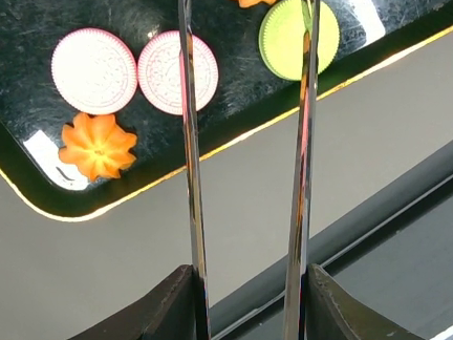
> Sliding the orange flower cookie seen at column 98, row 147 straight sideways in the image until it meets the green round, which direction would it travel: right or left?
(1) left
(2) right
2
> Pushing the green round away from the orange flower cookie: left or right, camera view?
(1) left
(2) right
2
